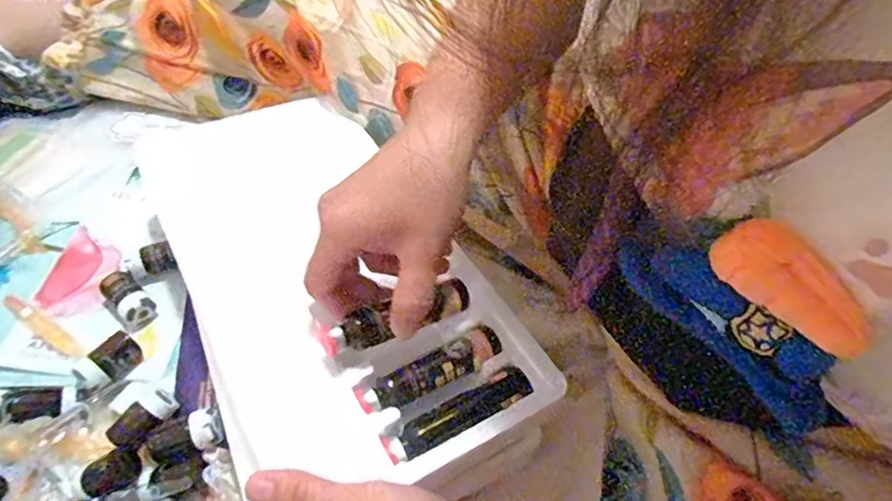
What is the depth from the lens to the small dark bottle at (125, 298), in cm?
39.1
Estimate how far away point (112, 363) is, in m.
0.355
